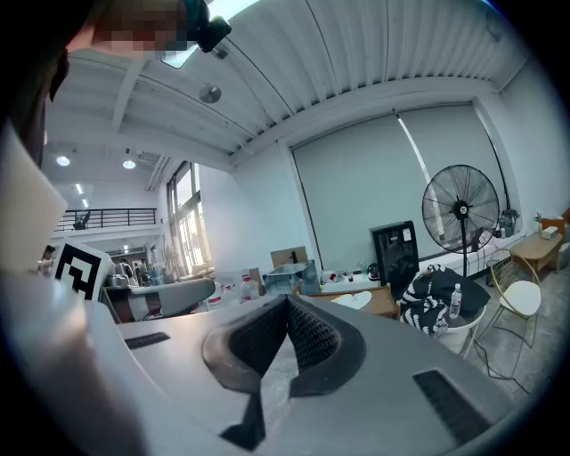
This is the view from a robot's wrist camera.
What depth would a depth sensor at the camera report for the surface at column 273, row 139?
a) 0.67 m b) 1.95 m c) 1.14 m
b)
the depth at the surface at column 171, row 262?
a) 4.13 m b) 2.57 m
a)
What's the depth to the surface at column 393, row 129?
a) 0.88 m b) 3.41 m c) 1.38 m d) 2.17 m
c)
